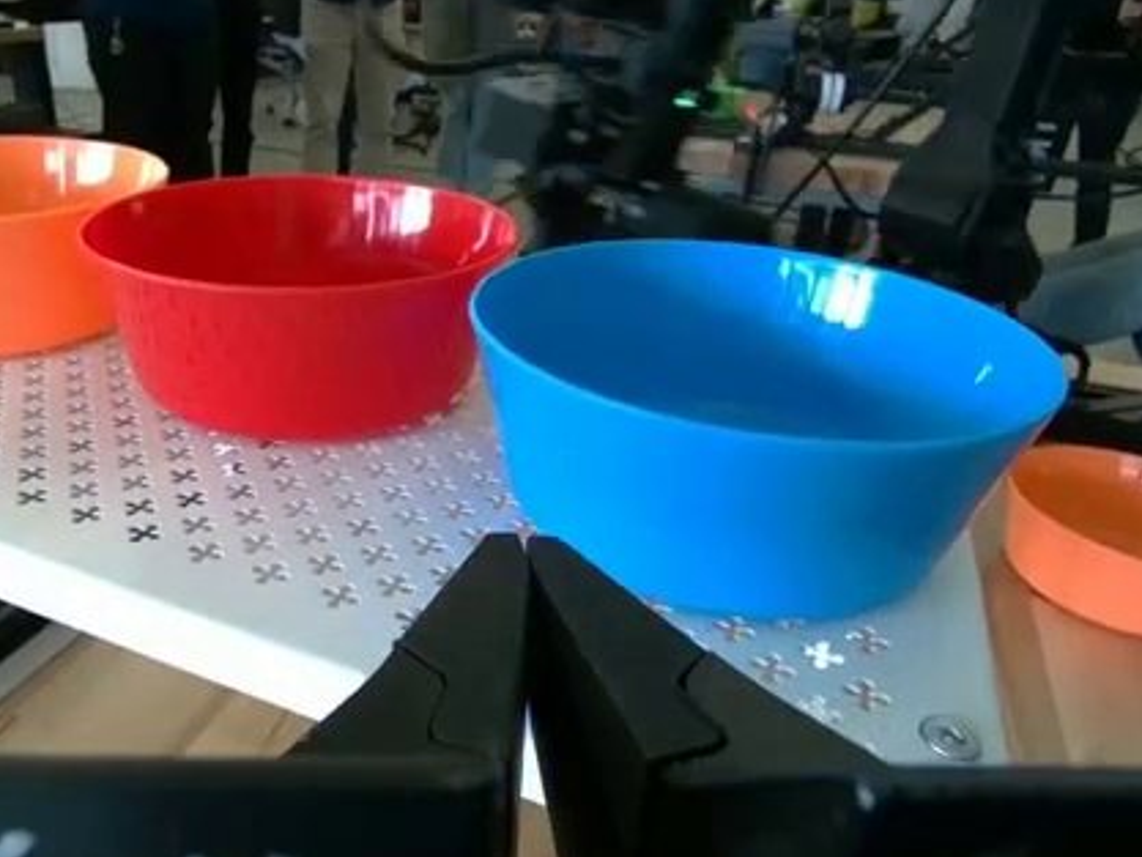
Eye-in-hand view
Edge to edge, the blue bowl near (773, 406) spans 9.6 cm.
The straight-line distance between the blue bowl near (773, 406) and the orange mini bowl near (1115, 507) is 38.1 cm.
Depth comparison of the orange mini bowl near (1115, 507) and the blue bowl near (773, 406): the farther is the orange mini bowl.
